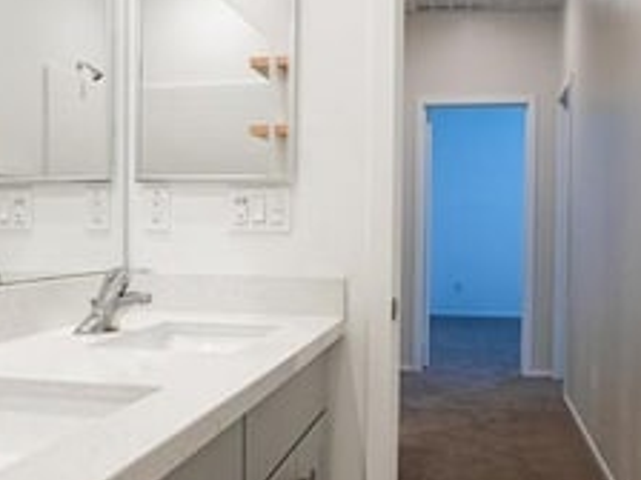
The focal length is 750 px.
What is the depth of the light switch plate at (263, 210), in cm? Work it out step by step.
Edge pixels: (229, 211), (291, 211)
Physical size ≈ 15.9 cm
Size in the image = 291 − 229 = 62 px
Distance from the camera = focal length × physical size / size in the image = 750 × 15.9 / 62 = 192.3 cm
